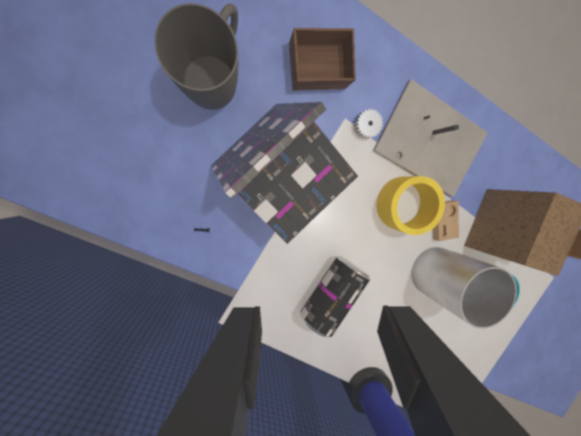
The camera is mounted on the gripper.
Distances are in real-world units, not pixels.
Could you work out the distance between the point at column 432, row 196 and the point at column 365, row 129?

around 16.3 cm

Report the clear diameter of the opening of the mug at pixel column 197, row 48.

around 8.2 cm

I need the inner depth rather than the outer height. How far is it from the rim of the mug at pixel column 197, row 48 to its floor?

around 10.4 cm

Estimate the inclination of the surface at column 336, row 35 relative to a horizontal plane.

around 90 degrees

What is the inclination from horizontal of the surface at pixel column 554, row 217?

around 0 degrees

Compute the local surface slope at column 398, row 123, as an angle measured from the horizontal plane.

around 0 degrees

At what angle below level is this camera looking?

around 76 degrees

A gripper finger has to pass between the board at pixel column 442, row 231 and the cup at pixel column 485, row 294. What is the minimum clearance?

around 1.5 cm

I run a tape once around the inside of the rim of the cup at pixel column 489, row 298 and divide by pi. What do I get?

around 9.4 cm

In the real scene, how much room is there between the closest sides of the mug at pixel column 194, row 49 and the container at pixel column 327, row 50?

around 7.5 cm

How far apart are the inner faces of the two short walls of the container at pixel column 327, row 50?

around 8.2 cm

